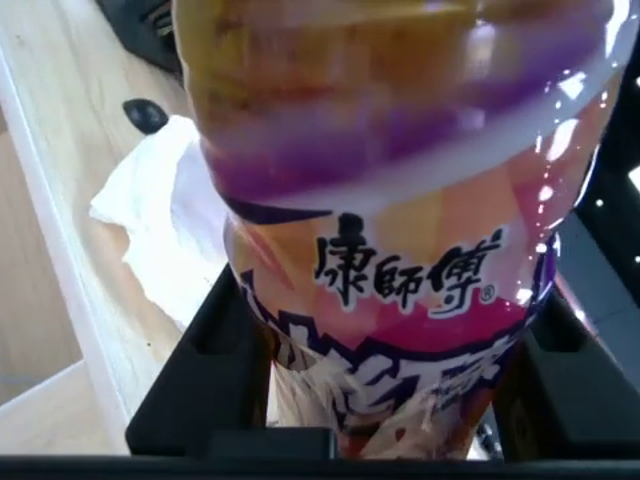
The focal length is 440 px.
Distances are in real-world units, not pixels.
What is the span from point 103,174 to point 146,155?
0.214 feet

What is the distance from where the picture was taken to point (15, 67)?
461 mm

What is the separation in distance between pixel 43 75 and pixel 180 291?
0.974 ft

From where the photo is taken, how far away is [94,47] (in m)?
0.66

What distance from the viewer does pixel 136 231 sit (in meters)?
0.43

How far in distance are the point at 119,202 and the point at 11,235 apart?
933mm

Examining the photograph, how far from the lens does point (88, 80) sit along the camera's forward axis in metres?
0.59

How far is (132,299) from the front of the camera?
41.7 cm

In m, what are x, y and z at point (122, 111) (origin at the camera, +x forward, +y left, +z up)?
(0.622, 0.278, 0.182)

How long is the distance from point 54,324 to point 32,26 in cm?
73.5

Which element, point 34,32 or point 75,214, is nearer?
point 75,214

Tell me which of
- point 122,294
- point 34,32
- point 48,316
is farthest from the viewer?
point 48,316

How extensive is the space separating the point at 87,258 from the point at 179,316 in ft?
0.32

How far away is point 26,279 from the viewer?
3.602 feet

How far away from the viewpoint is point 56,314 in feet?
3.41

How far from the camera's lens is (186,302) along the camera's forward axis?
0.44 metres

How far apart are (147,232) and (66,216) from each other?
0.07 meters

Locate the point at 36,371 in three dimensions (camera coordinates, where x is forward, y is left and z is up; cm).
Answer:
(102.5, 65.2, -30.3)

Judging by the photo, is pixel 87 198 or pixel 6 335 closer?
pixel 87 198

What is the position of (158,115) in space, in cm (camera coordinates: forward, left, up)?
(65.9, 24.2, 18.7)

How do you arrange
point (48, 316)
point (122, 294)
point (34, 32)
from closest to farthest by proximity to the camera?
point (122, 294)
point (34, 32)
point (48, 316)

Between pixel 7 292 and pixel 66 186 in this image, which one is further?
pixel 7 292

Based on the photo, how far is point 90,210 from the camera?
0.40 m
